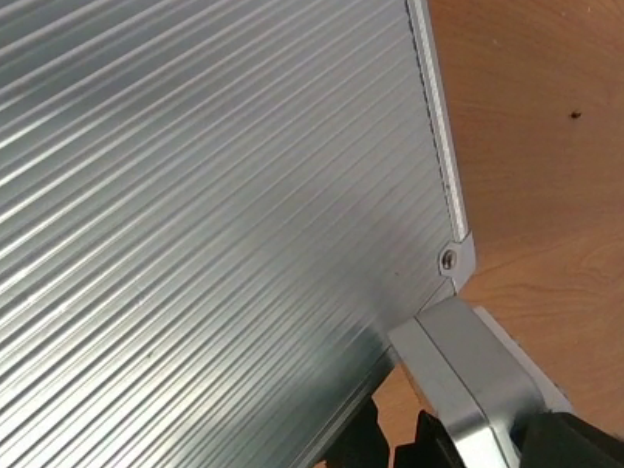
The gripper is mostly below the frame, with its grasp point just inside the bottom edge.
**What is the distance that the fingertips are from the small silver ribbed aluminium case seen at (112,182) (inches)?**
around 2.0 in

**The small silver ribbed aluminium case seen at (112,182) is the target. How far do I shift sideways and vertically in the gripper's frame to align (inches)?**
left: 1.0 in, up: 1.4 in

